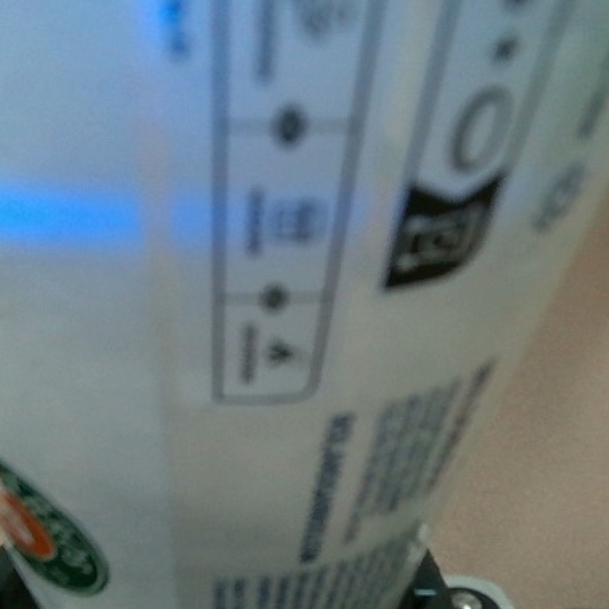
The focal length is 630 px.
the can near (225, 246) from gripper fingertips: 0.134 m
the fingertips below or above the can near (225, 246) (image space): below
